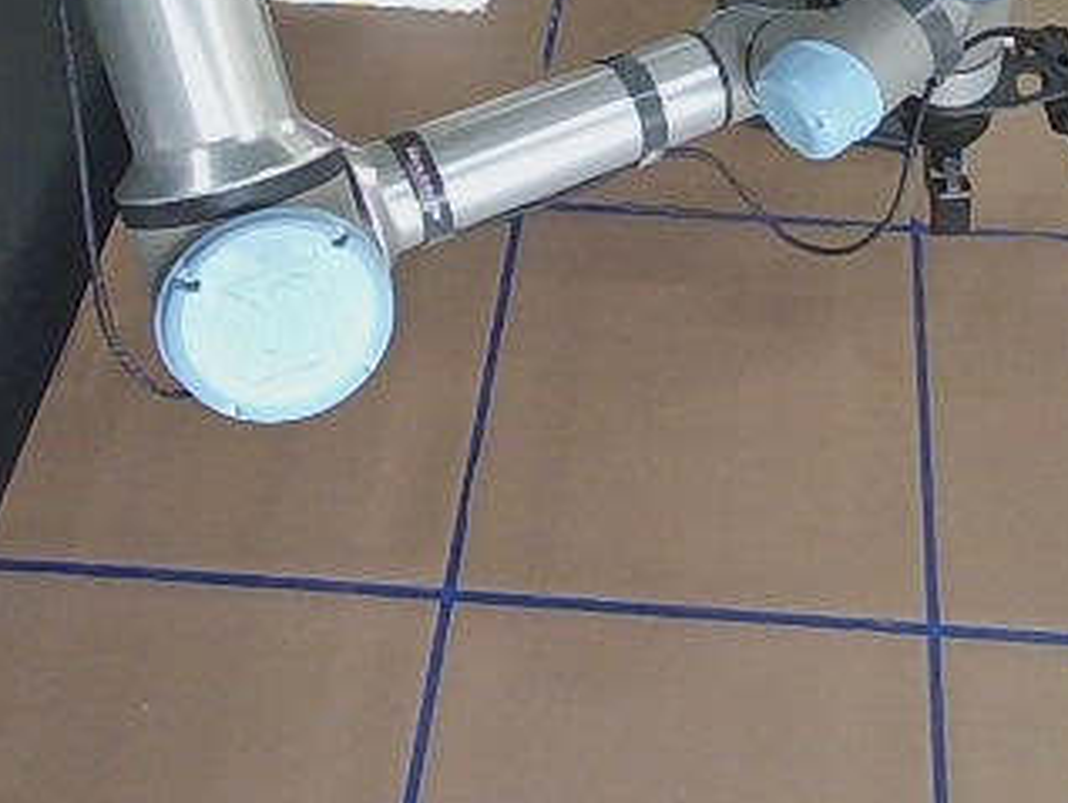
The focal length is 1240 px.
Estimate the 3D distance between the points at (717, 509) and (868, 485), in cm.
13.3
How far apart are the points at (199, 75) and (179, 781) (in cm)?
59.9
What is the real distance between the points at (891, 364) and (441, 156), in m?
0.52
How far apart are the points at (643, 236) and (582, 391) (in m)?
0.18
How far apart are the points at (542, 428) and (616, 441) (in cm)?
6.8
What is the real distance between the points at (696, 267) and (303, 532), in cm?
43.3
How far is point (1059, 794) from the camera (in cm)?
93.5
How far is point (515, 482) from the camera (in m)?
1.08
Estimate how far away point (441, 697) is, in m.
0.98
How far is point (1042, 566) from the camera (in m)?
1.04
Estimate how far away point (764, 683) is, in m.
0.98
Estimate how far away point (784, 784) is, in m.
0.94
